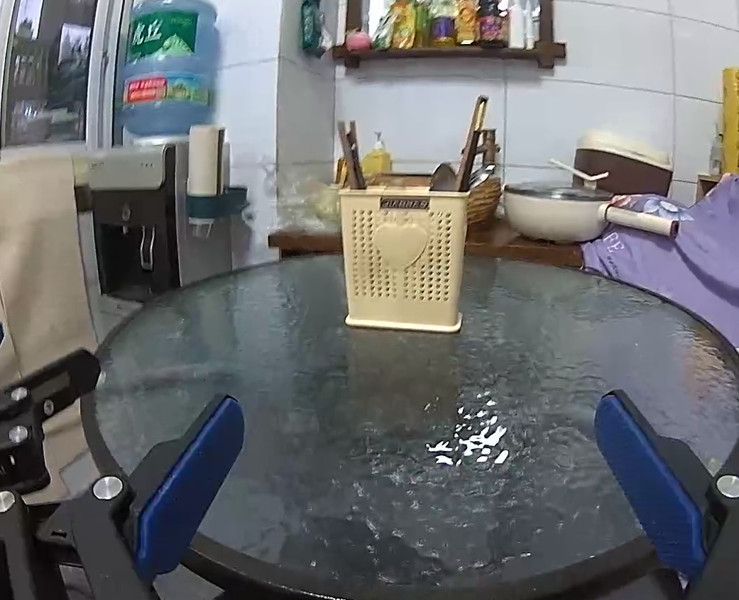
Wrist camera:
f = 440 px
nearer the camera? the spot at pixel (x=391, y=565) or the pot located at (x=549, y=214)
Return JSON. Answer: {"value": "spot at pixel (x=391, y=565)"}
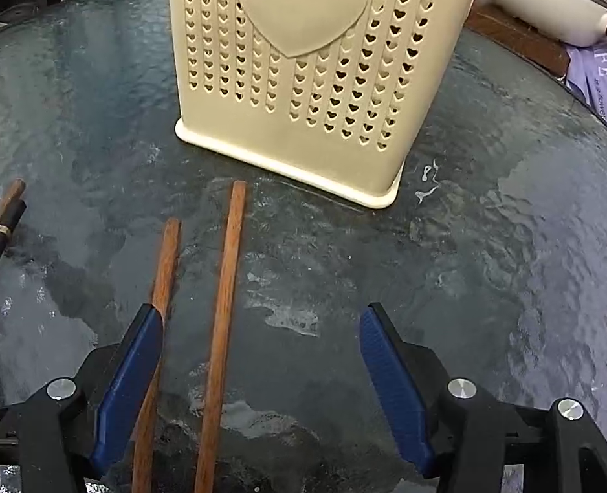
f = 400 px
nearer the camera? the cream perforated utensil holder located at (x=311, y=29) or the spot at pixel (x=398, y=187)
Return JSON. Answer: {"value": "cream perforated utensil holder located at (x=311, y=29)"}
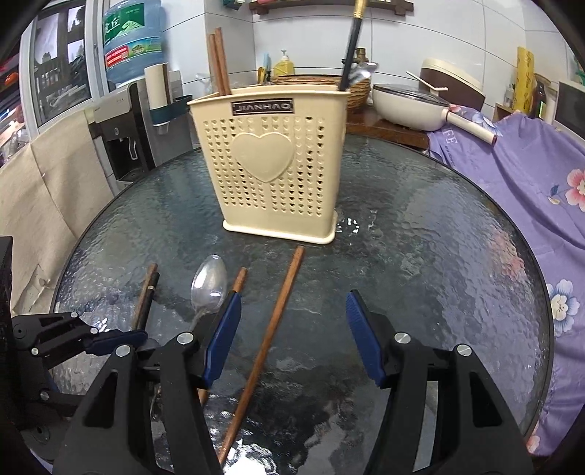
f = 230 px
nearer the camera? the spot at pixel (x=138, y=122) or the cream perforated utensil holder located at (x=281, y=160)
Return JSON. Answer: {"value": "cream perforated utensil holder located at (x=281, y=160)"}
